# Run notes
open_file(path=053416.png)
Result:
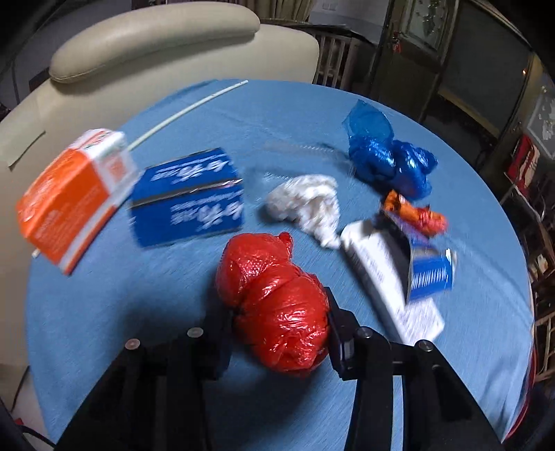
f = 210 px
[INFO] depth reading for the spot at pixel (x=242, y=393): 10.7 centimeters
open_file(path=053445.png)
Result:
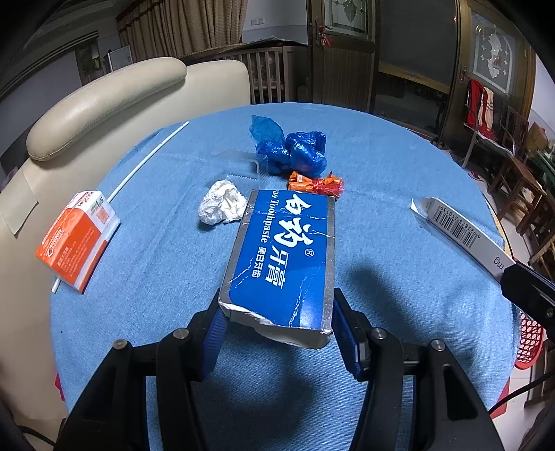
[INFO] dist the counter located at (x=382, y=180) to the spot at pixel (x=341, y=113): 34.0 centimeters
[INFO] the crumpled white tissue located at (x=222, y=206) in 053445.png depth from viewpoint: 23.7 centimeters
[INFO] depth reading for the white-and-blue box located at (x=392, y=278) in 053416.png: 14.2 centimeters
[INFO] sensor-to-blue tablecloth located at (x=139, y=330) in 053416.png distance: 12.0 centimeters
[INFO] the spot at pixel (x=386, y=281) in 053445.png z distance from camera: 19.2 centimeters
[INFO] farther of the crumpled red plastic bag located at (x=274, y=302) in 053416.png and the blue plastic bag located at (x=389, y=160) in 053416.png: the blue plastic bag
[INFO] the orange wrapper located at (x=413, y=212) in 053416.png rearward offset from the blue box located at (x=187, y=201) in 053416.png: 3.3 centimeters
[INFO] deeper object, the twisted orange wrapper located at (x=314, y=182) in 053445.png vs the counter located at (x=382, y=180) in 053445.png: the counter
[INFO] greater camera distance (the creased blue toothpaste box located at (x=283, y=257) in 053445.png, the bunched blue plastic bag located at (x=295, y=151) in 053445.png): the bunched blue plastic bag
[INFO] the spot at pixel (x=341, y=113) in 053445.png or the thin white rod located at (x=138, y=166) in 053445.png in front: the thin white rod located at (x=138, y=166) in 053445.png
